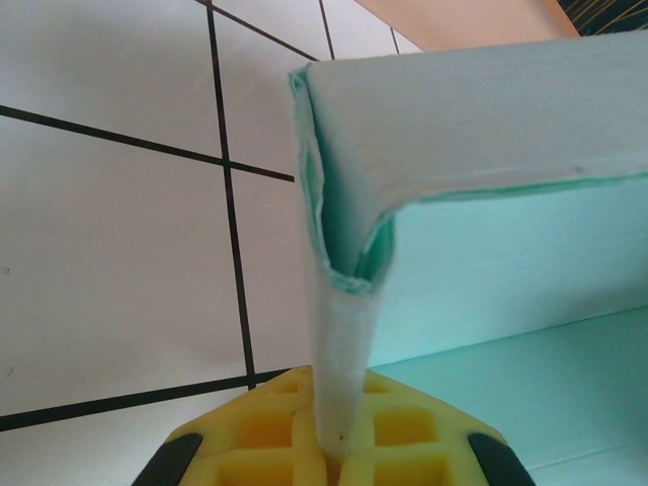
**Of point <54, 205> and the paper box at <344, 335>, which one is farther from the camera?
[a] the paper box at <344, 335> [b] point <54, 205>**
b

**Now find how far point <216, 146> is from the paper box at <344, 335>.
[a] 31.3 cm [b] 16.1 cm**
b

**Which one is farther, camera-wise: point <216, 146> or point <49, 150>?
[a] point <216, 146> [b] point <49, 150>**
a

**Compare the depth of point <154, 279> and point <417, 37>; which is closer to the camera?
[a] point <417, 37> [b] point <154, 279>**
b

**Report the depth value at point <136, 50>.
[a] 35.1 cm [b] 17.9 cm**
b

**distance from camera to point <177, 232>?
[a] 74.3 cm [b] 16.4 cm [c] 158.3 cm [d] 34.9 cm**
b

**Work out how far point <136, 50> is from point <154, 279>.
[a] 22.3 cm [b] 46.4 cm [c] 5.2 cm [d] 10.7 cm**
d

